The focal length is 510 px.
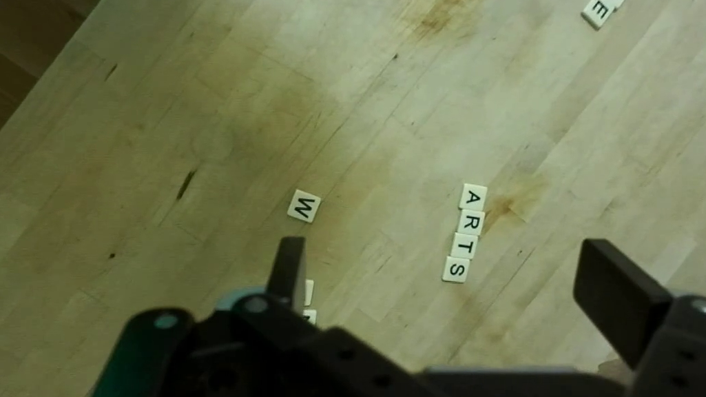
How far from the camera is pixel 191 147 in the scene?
32.9 centimetres

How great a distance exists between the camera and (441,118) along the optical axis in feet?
1.187

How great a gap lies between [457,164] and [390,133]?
55mm

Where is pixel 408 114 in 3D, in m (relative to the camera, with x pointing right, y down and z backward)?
(0.038, -0.059, -0.356)

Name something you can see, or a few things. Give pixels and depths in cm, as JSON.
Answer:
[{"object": "letter tiles", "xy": [470, 225], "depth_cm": 37.6}]

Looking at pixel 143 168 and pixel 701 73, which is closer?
pixel 143 168

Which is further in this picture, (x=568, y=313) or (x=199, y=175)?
(x=568, y=313)

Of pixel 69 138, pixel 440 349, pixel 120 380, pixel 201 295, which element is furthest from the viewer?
pixel 440 349

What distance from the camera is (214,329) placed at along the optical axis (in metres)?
0.113

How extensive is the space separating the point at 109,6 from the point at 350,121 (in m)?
0.165

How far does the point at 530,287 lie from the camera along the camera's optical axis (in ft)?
1.317

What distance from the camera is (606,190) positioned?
401 mm

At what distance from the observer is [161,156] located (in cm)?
32.6

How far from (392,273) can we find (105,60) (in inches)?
9.37

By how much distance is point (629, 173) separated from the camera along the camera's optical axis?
0.403 metres

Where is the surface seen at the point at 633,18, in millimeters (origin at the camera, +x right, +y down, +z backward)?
(207, -133, -381)

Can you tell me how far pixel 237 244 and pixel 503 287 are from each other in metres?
0.207

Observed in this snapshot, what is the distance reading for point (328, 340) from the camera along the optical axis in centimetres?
9.4
